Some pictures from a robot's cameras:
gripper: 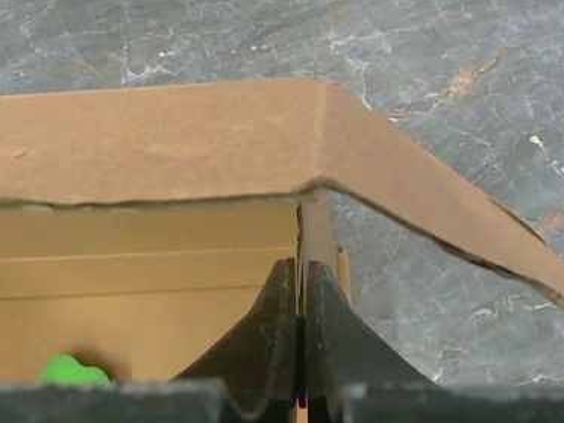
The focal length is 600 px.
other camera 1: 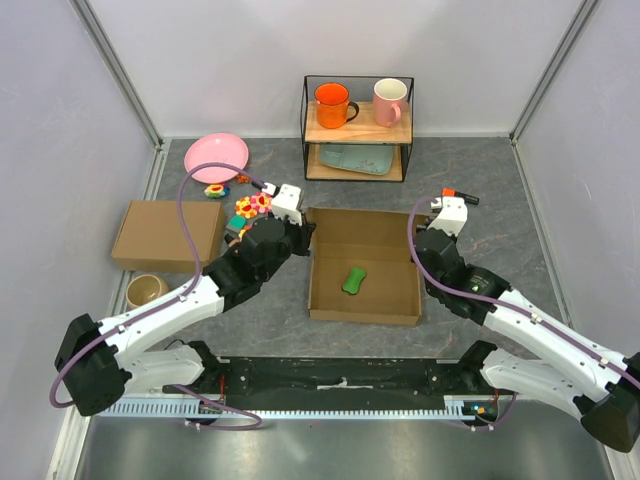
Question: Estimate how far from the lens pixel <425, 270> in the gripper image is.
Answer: 330 millimeters.

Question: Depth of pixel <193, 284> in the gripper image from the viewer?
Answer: 321 millimeters.

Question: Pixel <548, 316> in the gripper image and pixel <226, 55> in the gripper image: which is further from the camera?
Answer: Pixel <226, 55> in the gripper image.

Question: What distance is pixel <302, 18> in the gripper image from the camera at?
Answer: 386 millimeters.

